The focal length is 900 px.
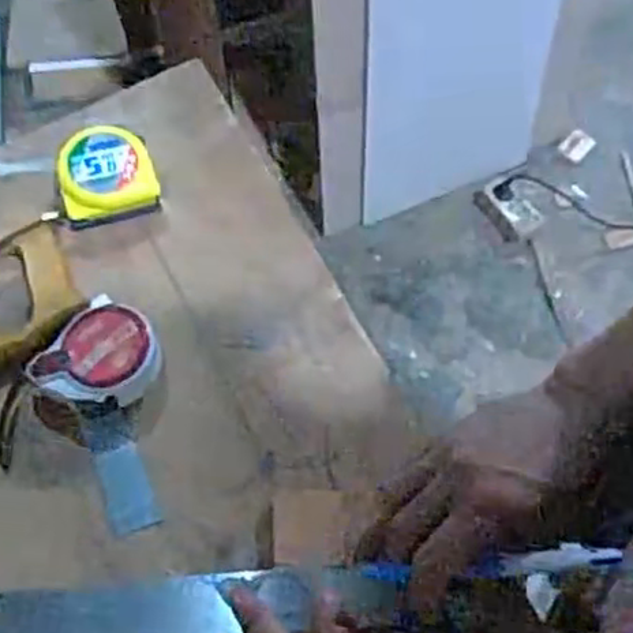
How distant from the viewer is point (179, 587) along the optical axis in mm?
535

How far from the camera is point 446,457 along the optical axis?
1.669ft

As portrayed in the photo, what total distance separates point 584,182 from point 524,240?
15.4 centimetres

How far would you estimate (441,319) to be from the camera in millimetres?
1489

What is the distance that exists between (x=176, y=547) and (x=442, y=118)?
1.078m

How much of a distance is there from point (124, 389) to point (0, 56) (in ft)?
4.386

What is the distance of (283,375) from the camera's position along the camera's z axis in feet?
1.974

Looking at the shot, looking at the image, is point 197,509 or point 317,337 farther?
point 317,337

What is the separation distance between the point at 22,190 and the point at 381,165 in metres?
0.917

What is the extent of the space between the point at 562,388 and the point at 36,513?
0.327 m

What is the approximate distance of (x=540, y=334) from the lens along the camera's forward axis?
1.478 m

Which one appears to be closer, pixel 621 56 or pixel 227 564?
pixel 227 564

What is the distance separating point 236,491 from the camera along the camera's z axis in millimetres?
563

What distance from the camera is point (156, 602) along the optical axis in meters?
0.531

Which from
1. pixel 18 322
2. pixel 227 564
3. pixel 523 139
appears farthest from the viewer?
pixel 523 139

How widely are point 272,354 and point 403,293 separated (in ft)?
2.989

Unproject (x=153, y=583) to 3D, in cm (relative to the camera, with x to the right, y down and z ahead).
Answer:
(-9.8, 16.0, 53.8)

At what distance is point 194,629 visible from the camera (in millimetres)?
519

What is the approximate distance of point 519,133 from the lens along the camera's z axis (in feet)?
5.057

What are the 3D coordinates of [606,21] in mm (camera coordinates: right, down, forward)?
(538, -551, 1709)

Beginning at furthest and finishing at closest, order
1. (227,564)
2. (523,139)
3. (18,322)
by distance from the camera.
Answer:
(523,139)
(18,322)
(227,564)

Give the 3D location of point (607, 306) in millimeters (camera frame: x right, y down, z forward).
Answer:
(474, -17, 1508)

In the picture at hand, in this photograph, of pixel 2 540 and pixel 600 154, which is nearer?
pixel 2 540
